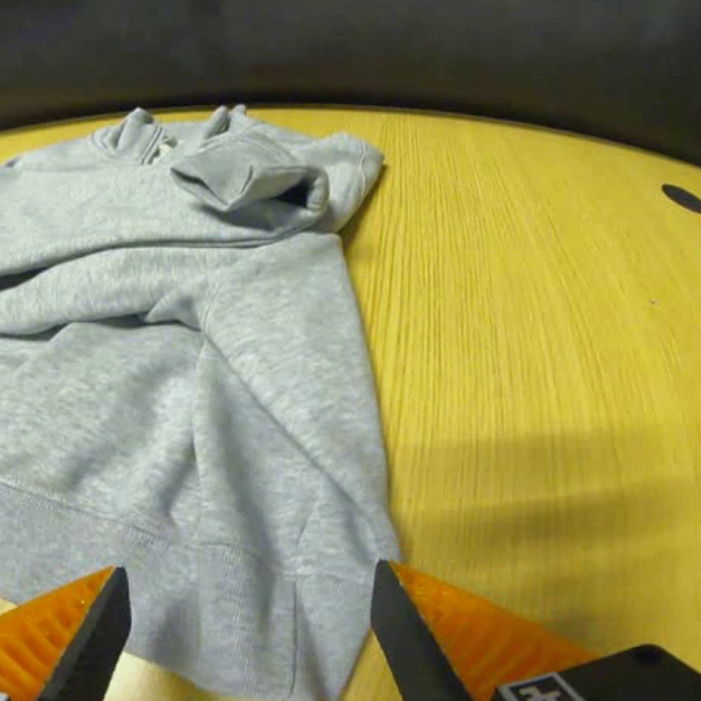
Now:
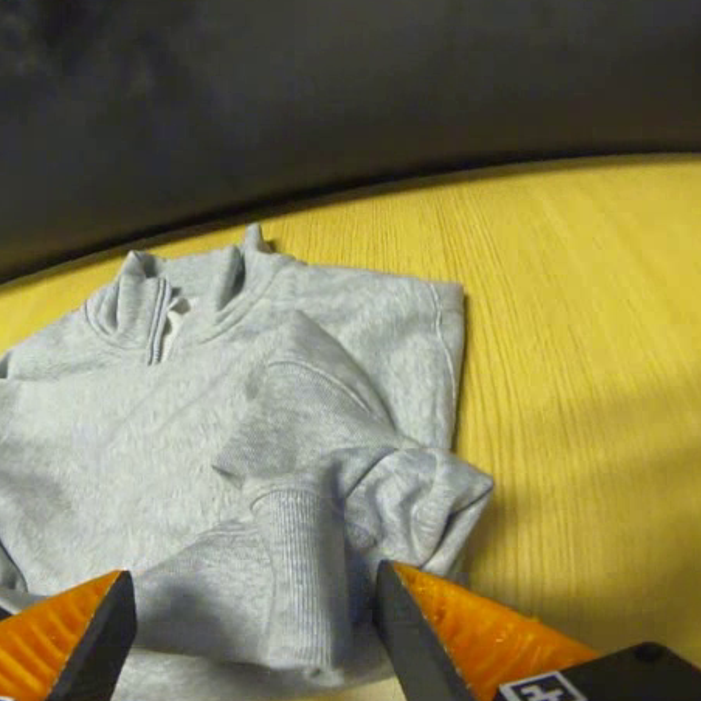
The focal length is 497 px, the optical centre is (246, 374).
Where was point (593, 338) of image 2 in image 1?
[461, 199]
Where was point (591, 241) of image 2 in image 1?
[484, 161]
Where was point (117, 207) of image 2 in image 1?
[130, 80]
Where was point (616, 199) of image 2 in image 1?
[518, 148]
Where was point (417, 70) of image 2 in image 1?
[395, 33]
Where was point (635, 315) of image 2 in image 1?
[499, 197]
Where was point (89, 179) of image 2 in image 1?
[124, 54]
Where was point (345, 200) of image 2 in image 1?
[311, 112]
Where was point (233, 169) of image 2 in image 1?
[236, 71]
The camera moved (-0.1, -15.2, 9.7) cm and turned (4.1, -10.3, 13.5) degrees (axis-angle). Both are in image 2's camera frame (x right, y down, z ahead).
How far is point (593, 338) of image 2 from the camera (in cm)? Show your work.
Same point in image 1: (461, 199)
Lens distortion: too large to triangulate
Estimated depth ~ 22.7 cm
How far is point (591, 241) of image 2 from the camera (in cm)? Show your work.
Same point in image 1: (484, 161)
Lens distortion: too large to triangulate
Estimated depth ~ 27.3 cm
